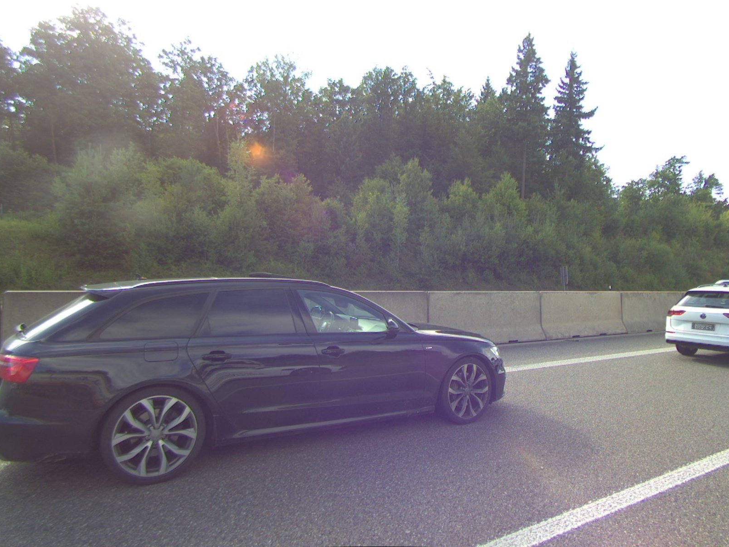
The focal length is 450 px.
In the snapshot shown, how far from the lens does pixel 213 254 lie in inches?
1126

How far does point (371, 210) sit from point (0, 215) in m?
23.2

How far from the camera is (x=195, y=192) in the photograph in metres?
30.8

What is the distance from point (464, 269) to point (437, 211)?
6.49 meters

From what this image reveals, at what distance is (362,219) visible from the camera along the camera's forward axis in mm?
34572

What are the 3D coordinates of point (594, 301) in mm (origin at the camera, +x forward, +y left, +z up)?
(12305, -6426, -758)

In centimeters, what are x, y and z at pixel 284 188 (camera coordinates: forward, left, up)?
(3242, 570, 580)

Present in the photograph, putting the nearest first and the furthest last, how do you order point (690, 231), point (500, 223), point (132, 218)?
point (132, 218) → point (500, 223) → point (690, 231)

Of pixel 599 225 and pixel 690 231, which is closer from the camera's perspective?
pixel 599 225

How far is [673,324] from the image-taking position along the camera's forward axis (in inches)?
332

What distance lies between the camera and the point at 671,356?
846 cm

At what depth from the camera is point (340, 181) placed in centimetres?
5602

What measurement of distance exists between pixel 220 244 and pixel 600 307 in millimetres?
22359

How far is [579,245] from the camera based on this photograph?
46.2m

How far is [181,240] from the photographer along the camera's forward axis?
2794 centimetres

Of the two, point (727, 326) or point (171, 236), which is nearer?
point (727, 326)

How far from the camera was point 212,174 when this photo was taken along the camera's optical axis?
3646 cm

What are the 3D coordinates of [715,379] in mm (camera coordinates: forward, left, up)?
(6705, -5406, -1563)

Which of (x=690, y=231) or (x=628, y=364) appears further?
(x=690, y=231)

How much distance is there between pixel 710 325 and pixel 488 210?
3894cm

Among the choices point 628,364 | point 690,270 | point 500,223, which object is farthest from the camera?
point 690,270

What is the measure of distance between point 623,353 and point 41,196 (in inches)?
1463

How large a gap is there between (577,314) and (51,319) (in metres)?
11.9
